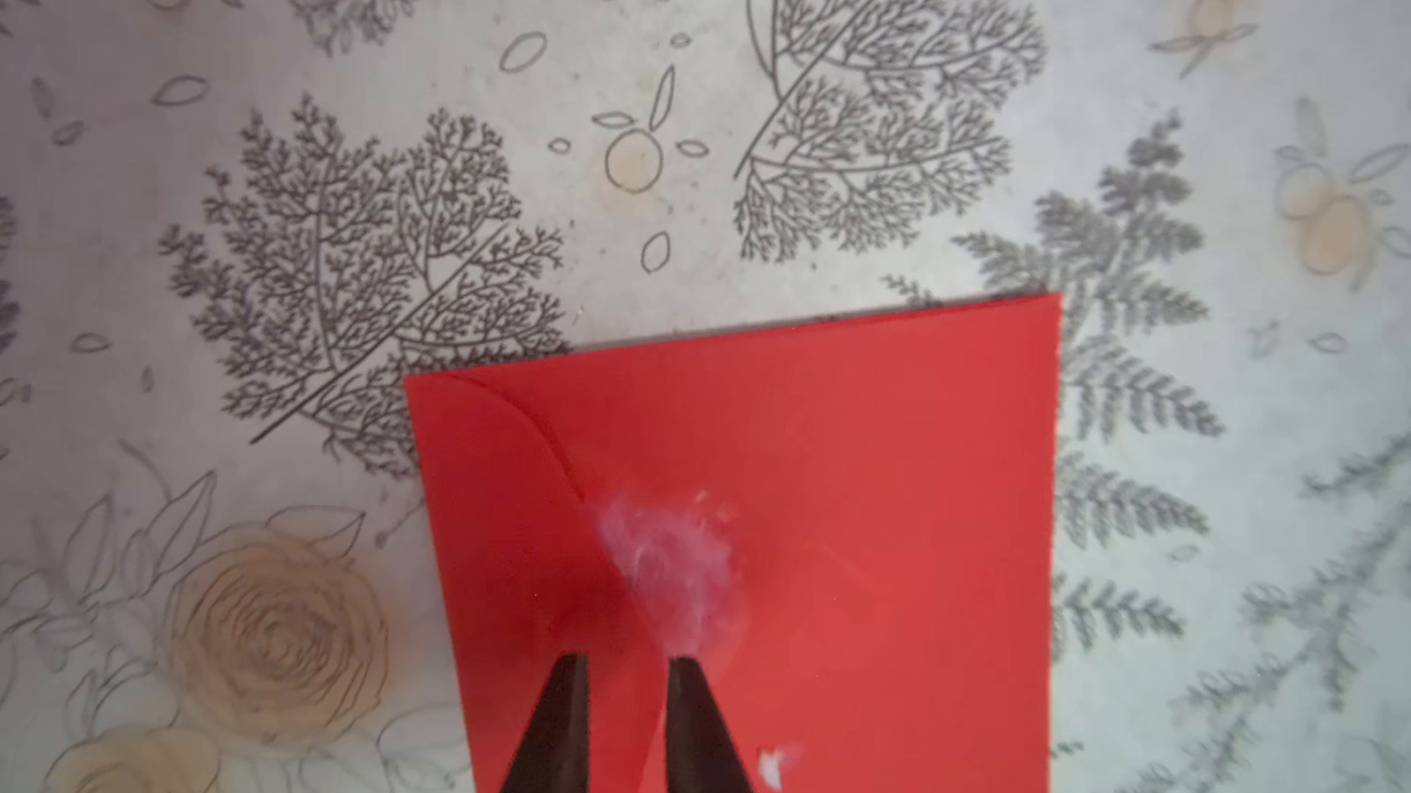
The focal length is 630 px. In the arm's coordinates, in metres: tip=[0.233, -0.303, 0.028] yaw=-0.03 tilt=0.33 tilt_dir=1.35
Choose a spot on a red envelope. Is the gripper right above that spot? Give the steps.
Red envelope: pixel (774, 503)
Spot straight below the gripper: (639, 626)
Error right in the image ≈ 0.023 m
Error up in the image ≈ 0.020 m
Image right, in the arm's axes = (cos(yaw), sin(yaw)) = (cos(-0.03), sin(-0.03)) = (1.000, -0.030)
Image up, in the arm's axes = (-sin(yaw), cos(yaw)) = (0.030, 1.000)
Move = error right × image right + error up × image up = 0.023 × (1.000, -0.030) + 0.020 × (0.030, 1.000) = (0.024, 0.019) m
Target = tip + move = (0.233, -0.303) + (0.024, 0.019) = (0.257, -0.284) m
Length of the move = √(0.024² + 0.019²) = 0.031 m
Lined up (within 0.02 m)? 0.031 ≥ 0.02, so no
